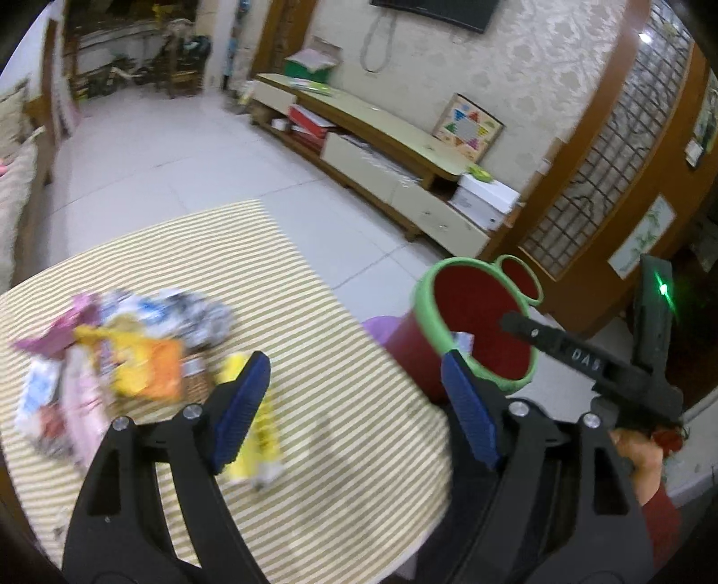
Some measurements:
Estimate the distance between the camera and the striped tablecloth seen at (350,449). It may not be in the frame, in which case answer "None".
0.238 metres

Find the distance between the point at (376,172) and the point at (301,148).
0.546 metres

